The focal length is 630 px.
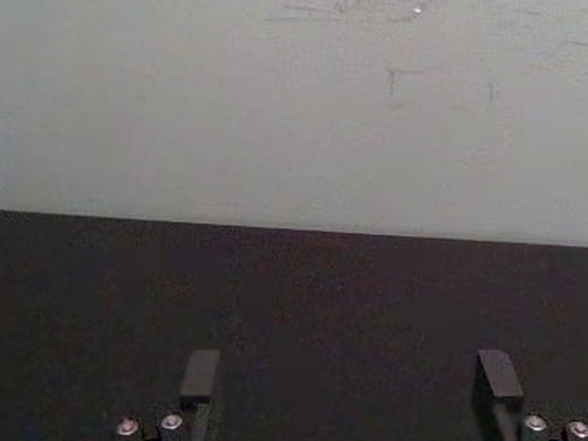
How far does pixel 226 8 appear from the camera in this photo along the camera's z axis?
354mm

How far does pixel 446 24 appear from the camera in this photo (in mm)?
356

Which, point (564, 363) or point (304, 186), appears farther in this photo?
point (304, 186)

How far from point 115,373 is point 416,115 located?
0.744 ft

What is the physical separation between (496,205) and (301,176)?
135mm

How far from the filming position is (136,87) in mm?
381

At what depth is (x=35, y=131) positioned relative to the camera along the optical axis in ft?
1.307

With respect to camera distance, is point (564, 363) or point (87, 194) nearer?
point (564, 363)

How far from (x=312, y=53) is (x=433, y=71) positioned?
0.244 feet

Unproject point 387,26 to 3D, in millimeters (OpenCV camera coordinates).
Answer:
(55, -113, 358)

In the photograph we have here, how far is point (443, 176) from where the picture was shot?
1.355 ft

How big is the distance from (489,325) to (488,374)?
0.217 m

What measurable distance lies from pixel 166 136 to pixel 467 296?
210 millimetres

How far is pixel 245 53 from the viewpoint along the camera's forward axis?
0.369 metres

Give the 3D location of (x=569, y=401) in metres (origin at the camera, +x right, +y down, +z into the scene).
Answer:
(0.140, 0.092, 0.320)

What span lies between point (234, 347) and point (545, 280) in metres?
0.205

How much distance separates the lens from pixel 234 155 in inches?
15.99

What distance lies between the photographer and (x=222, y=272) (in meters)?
0.380

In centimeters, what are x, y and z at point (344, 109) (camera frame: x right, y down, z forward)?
(3.1, -6.9, 38.7)

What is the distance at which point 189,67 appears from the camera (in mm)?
374
